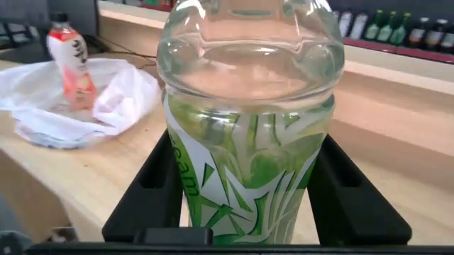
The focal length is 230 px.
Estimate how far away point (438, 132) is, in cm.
45.1
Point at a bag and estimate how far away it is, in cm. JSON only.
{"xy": [131, 93], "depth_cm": 50.9}
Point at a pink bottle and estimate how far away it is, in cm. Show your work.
Position in the image: (71, 68)
Edges: (56, 16), (88, 109)
Apparent span = sqrt((88 - 56)^2 + (109 - 16)^2) = 98 px
True span ≈ 20.0 cm
Depth = focal length * true span / apparent span = 230 * 20.0 / 98 = 46.9 cm
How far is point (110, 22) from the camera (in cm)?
84.5
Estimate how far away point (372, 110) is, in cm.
49.8
